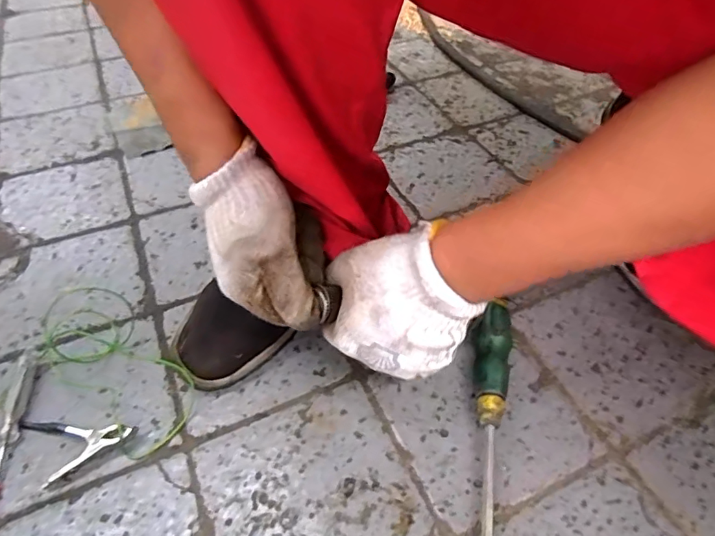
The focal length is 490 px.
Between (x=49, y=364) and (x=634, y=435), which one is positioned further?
(x=49, y=364)

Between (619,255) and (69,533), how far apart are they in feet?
1.339

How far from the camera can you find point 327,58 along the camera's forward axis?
27.8cm

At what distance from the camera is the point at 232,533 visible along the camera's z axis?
0.349 m

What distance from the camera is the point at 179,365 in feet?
1.390

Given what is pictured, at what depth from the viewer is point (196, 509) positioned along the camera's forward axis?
0.360 meters

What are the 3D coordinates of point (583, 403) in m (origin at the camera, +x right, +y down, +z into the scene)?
(0.194, 0.116, 0.412)

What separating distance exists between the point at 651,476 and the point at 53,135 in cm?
82.0

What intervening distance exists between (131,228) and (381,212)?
0.986 ft

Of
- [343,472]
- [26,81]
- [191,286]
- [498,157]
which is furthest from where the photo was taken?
[26,81]

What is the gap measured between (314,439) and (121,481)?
14.8 centimetres

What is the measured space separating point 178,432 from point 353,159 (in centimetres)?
26.1

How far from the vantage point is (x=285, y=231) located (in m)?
0.334

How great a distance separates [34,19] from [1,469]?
98.3 cm

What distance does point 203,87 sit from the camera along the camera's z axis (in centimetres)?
31.1

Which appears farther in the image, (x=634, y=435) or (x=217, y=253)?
(x=634, y=435)

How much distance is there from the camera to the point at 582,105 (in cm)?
74.8

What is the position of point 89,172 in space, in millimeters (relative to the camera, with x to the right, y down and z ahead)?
(-349, -125, 653)

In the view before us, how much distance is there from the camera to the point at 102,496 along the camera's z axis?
36.9cm

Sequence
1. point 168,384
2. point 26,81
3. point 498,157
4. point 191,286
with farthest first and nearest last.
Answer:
point 26,81, point 498,157, point 191,286, point 168,384

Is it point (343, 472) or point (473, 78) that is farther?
point (473, 78)

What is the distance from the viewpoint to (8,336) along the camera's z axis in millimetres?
473

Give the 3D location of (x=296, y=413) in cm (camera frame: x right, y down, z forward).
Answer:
(-5.1, 12.3, 41.2)
